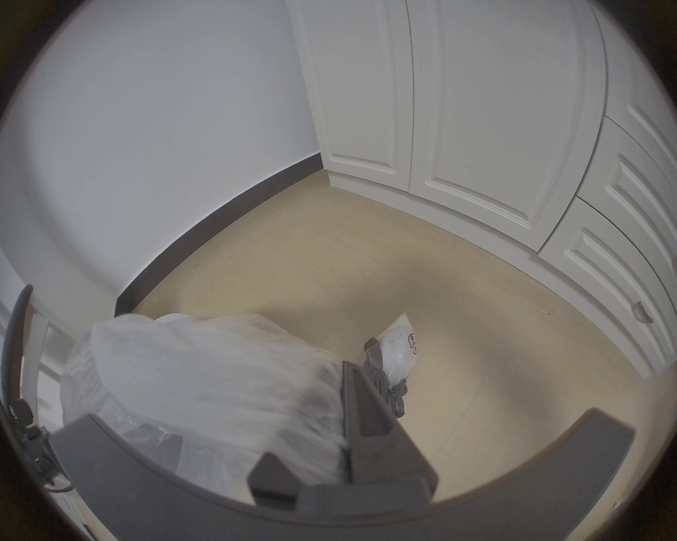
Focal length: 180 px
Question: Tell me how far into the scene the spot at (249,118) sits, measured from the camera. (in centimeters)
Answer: 54.4 centimeters.

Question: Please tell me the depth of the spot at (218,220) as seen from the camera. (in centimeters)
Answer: About 68.4 centimeters from the camera.

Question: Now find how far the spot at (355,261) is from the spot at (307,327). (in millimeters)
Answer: Around 216 millimeters.

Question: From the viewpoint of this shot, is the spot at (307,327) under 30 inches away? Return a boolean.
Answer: true

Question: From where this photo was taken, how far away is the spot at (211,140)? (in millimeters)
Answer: I'd estimate 498 millimeters.

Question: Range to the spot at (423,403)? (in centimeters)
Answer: I'd say 26.5 centimeters.

